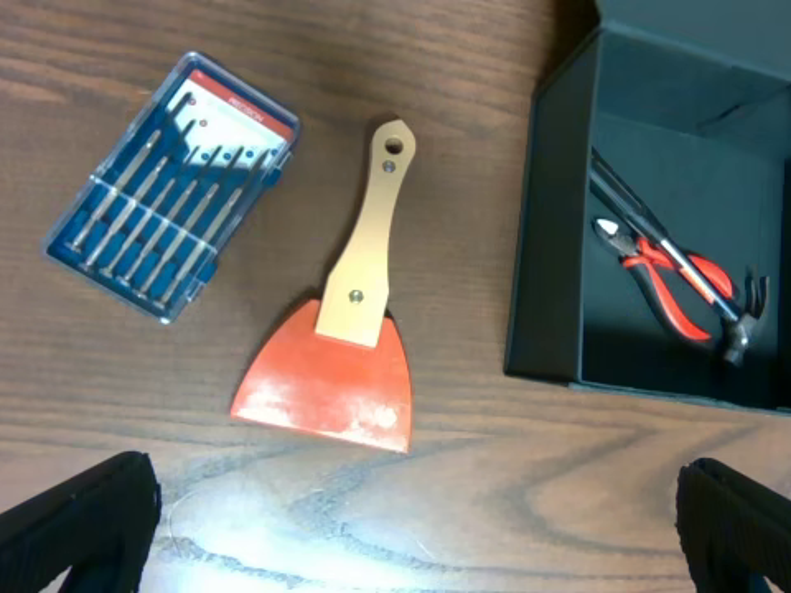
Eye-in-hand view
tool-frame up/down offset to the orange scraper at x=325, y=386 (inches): 3.7 down
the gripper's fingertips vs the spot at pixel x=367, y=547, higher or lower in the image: higher
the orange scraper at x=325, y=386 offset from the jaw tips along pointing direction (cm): 16.3
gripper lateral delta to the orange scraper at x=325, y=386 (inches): 1.9 to the left
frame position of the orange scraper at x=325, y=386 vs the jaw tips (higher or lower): higher
